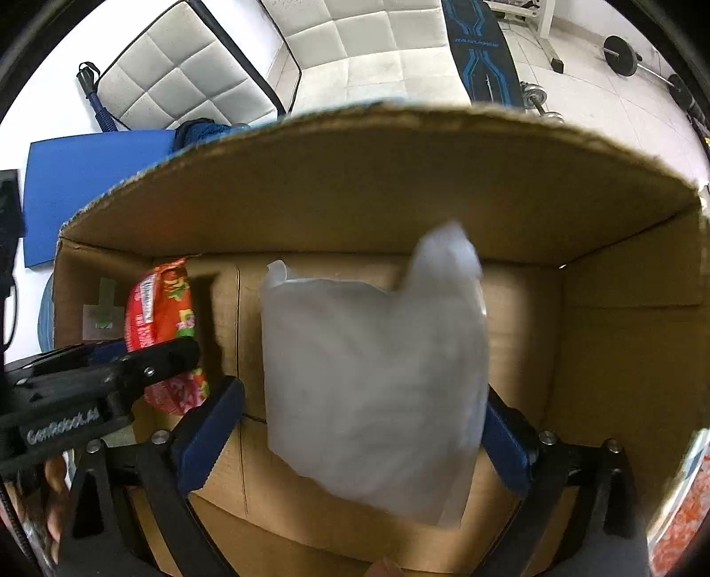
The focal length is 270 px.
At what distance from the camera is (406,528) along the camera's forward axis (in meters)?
0.137

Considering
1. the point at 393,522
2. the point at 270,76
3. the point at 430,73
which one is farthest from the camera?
the point at 270,76

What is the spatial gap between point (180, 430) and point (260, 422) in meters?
0.111

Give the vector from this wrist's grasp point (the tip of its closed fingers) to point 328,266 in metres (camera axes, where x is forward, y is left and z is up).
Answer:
(0.024, 0.015, 0.056)

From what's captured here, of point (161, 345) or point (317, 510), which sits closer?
point (161, 345)

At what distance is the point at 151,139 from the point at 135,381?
0.689m

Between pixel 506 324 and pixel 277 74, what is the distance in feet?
2.706

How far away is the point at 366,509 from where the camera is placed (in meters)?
0.146

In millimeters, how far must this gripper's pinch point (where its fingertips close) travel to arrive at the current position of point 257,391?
81

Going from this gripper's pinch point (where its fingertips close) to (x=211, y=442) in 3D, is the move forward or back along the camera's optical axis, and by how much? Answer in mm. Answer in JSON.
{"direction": "back", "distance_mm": 56}

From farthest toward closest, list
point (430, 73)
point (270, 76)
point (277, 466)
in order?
1. point (270, 76)
2. point (430, 73)
3. point (277, 466)

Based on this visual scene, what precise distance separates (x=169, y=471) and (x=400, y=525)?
161mm

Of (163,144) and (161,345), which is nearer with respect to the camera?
(161,345)

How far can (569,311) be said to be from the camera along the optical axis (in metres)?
0.106

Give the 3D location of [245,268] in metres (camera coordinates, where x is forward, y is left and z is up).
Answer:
(0.174, 0.072, 0.022)

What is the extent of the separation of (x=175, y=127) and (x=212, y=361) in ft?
2.353

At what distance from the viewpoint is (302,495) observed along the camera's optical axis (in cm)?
15.9

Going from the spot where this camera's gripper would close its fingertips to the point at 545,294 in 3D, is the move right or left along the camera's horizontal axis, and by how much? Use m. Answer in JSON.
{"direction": "right", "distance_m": 0.101}

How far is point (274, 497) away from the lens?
16.6 cm

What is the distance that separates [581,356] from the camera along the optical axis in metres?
0.089

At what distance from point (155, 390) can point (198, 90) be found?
67.1 centimetres

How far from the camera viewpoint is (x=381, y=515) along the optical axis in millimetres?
143

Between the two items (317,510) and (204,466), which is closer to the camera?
(204,466)

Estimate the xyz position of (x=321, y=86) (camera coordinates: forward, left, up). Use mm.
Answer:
(510, 76, 521)

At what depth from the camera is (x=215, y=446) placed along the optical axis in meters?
0.076

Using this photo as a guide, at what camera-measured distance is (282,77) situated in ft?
1.813

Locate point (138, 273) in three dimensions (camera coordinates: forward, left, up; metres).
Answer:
(0.195, 0.198, 0.026)
